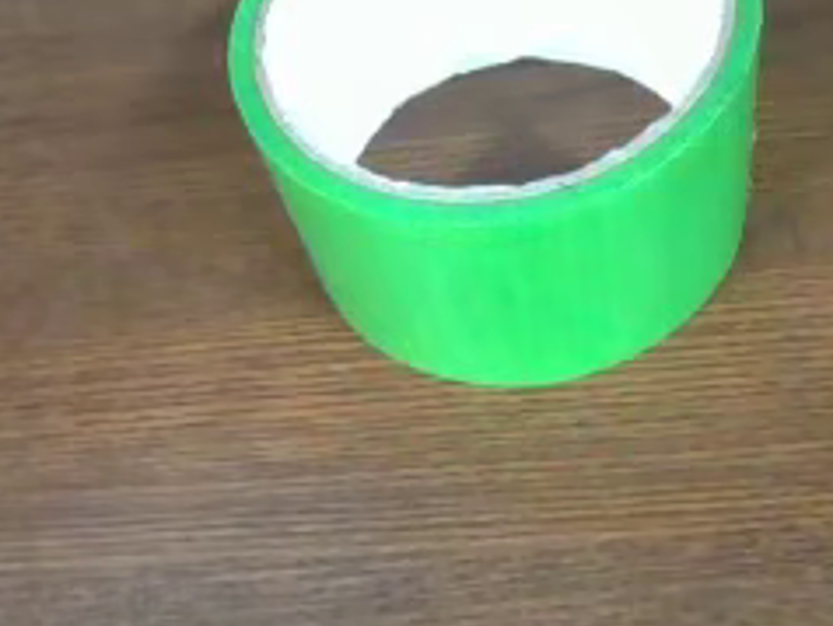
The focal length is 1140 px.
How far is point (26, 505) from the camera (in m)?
0.213
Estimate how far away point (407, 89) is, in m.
0.243
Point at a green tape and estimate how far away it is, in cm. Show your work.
Position in the image: (509, 288)
Edges: (243, 111), (754, 111)
Apparent size = 754 - 243 = 511 px
True size ≈ 8.1 cm
Distance from the camera = focal length · true size / apparent size = 1140 · 8.1 / 511 = 18.1 cm
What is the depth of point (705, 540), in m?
0.194
